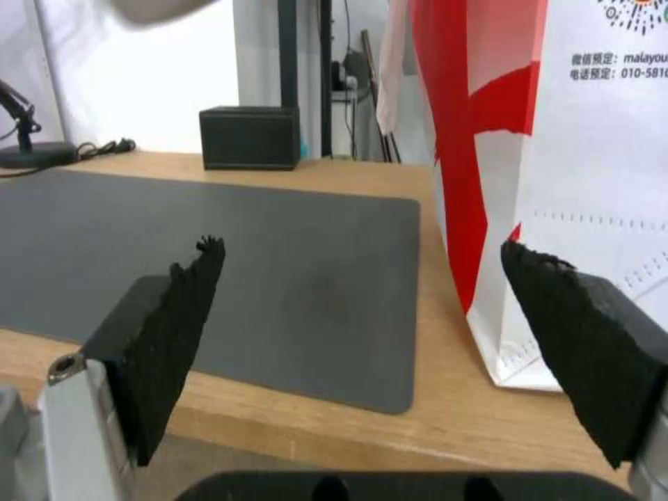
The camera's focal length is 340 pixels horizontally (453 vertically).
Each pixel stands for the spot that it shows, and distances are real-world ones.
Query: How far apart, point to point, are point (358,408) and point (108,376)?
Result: 0.135 meters.
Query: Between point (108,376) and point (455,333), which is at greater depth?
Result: Point (455,333).
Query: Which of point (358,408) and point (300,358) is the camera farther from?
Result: Point (300,358).
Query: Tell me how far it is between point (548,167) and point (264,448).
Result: 0.194 meters.
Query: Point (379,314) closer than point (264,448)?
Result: Nope.
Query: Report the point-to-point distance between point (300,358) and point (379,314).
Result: 0.072 meters.
